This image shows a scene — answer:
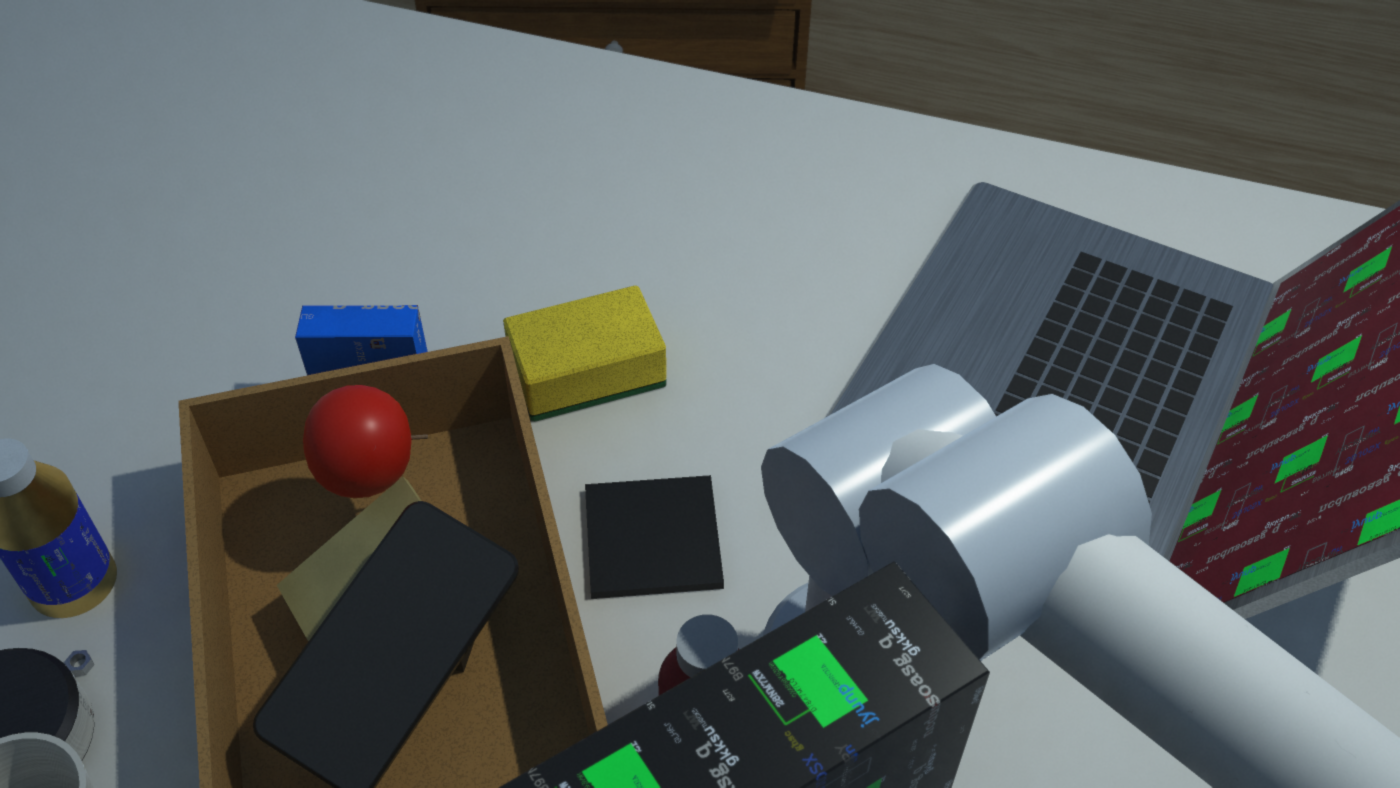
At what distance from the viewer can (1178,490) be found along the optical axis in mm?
895

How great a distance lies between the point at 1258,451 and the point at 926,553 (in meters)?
0.367

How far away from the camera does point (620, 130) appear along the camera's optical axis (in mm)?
1131

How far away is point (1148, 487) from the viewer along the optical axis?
89.5cm

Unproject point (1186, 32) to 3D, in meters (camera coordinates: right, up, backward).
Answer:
(0.897, 0.666, -2.635)

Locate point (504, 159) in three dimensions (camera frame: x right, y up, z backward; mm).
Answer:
(-152, 182, -1108)

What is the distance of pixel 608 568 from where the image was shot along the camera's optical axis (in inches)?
33.89

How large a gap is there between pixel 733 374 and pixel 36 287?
50.1cm

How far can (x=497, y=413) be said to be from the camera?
36.75 inches

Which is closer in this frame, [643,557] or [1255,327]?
[643,557]

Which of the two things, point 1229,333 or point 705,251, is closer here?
point 1229,333

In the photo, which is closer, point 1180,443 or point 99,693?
point 99,693

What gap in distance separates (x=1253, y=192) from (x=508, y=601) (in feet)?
2.129

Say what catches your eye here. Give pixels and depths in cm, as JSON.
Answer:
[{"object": "tile", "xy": [652, 537], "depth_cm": 87.5}, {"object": "nut", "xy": [77, 657], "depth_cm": 82.5}]

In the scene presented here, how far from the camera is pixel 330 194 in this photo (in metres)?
1.081

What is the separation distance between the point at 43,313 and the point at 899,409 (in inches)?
25.85

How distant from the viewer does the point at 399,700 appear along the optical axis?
0.738 metres

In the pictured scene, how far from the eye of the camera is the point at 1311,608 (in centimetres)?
85.5
